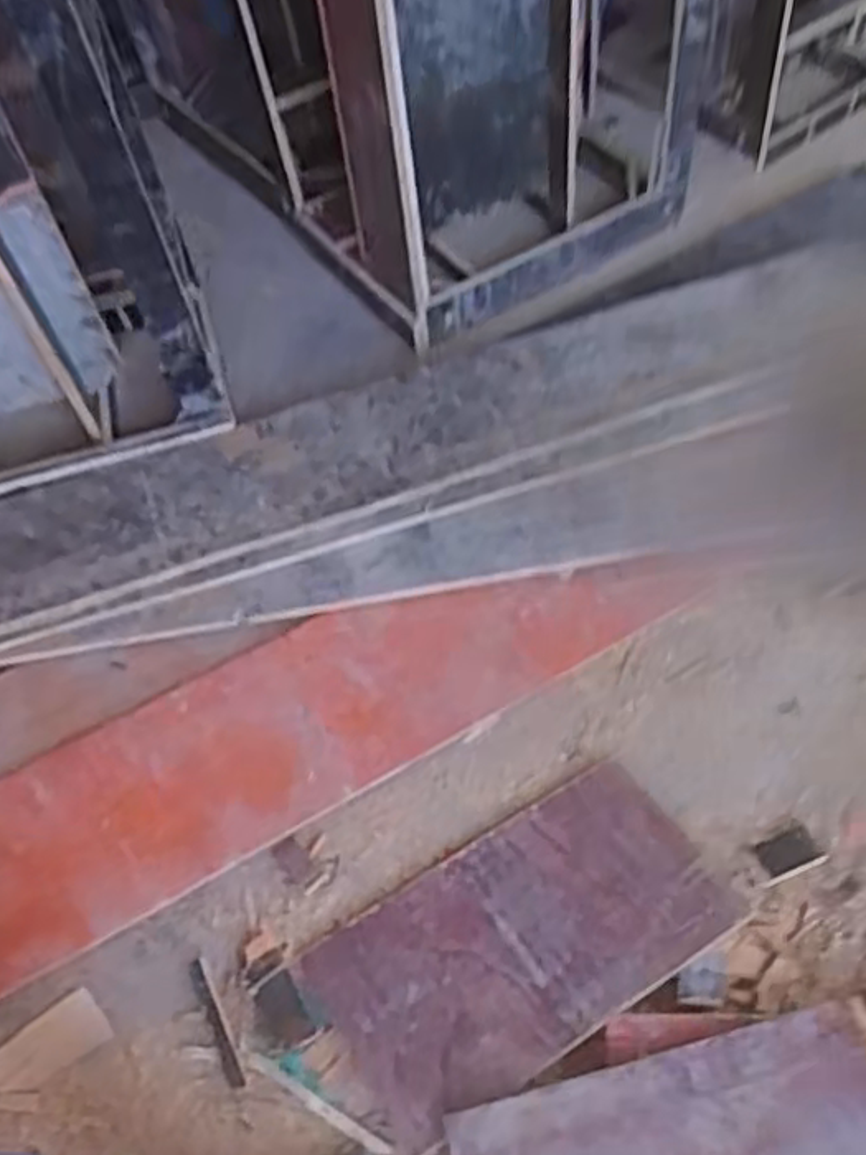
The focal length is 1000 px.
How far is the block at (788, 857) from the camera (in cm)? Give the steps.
Opposite edges: (757, 867), (815, 838)
Actual size: about 7.4 cm
Size in pixels = sqrt((815 - 757)^2 + (867 - 838)^2) = 65 px
Distance from the camera = focal length * actual size / size in pixels = 1000 * 7.4 / 65 = 113.8 cm
